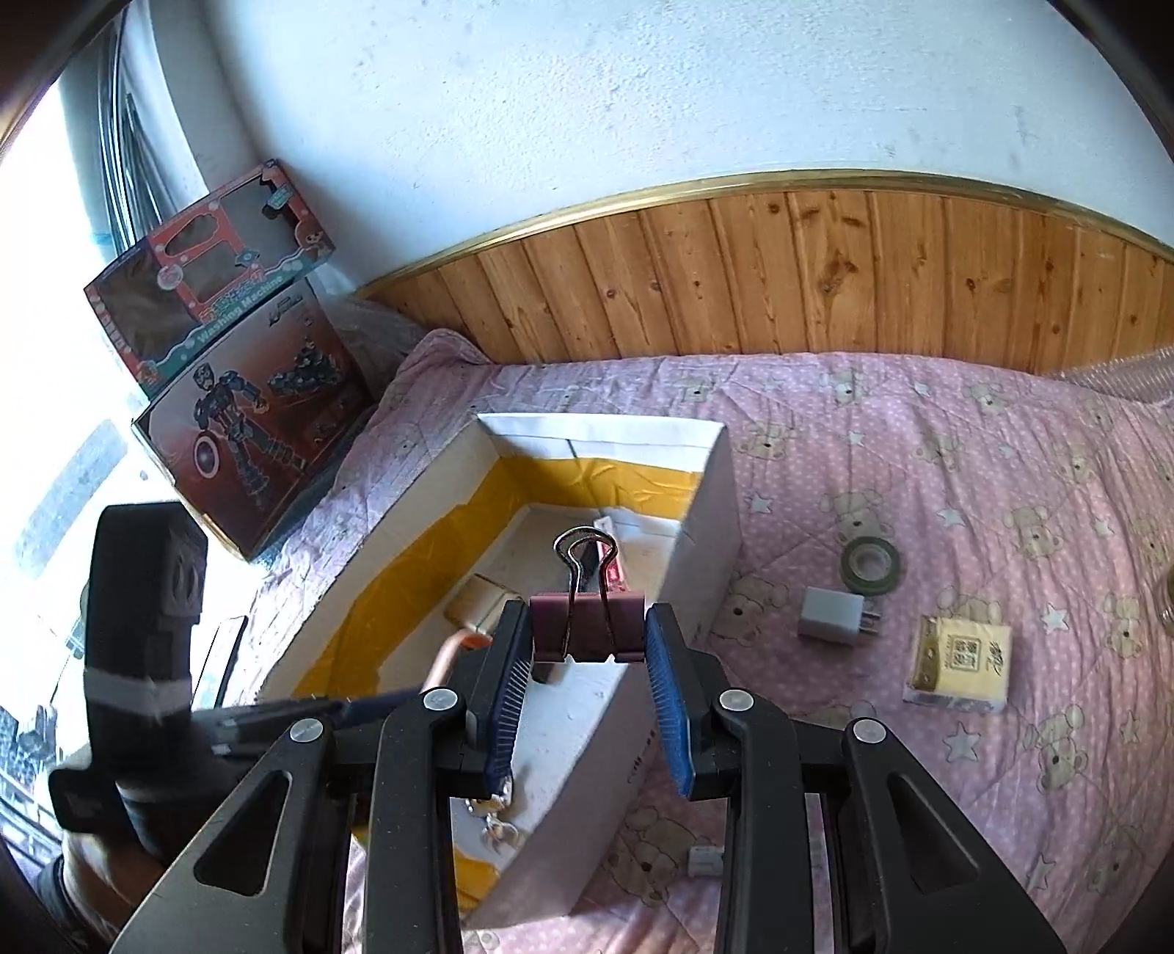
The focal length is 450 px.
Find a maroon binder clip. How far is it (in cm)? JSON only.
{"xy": [588, 627], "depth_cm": 12.1}
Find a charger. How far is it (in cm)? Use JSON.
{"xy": [833, 617], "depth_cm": 25.8}
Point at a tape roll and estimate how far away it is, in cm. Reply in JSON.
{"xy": [870, 561], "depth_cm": 28.7}
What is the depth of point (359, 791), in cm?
6.2
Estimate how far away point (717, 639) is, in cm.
30.0
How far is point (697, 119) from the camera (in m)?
0.355
